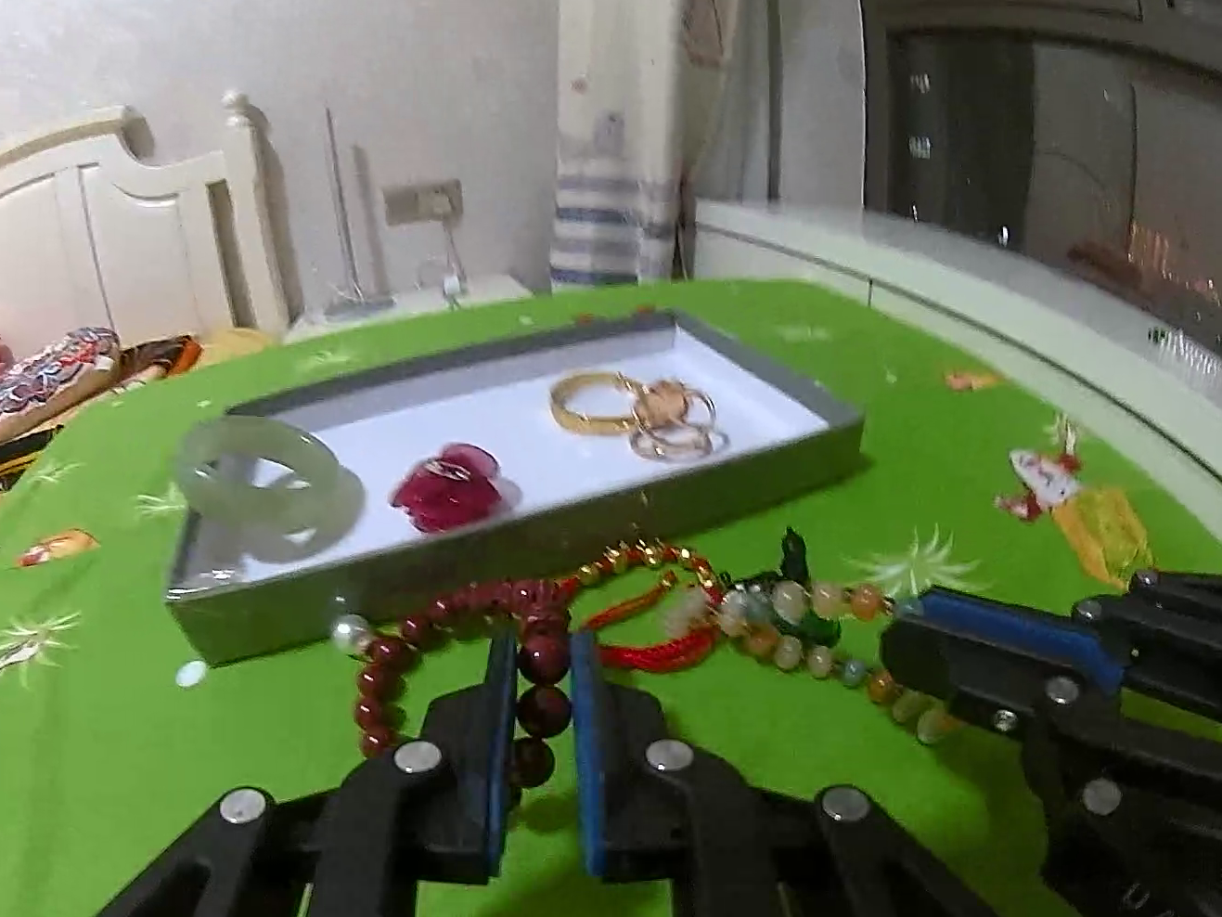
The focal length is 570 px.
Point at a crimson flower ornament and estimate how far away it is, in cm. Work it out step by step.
Position in the image: (455, 486)
Edge pixels: (390, 503), (499, 473)
Size in the image = √((499 − 390)² + (503 − 473)²) = 113 px
True size ≈ 4.6 cm
Distance = focal length × true size / size in the image = 570 × 4.6 / 113 = 23.2 cm
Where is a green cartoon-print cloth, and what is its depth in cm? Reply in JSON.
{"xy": [83, 732], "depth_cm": 14.8}
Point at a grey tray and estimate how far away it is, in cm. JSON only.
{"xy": [547, 537], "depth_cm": 19.6}
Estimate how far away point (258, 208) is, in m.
1.010
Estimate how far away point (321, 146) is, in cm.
101.1
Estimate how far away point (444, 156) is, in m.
1.105
